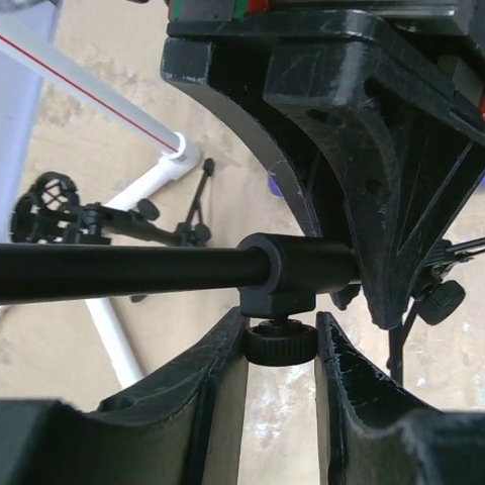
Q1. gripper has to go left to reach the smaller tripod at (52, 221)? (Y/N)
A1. Y

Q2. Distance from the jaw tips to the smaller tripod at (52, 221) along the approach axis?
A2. 185 millimeters

